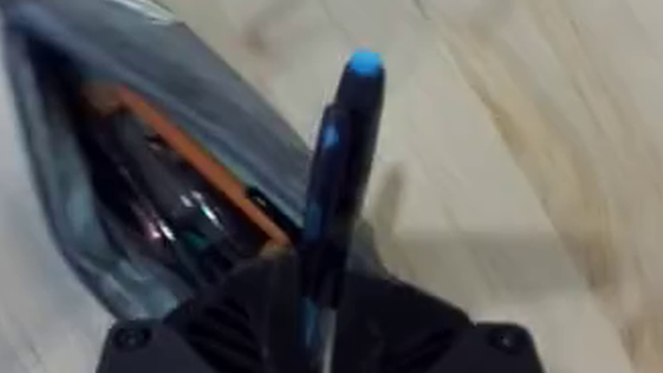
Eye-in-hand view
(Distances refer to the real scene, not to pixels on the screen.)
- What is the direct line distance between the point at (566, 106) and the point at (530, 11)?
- 54 mm
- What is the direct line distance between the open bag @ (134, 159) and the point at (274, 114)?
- 72 mm
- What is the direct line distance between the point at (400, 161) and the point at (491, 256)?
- 70 mm
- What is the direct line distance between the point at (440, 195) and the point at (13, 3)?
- 224 mm
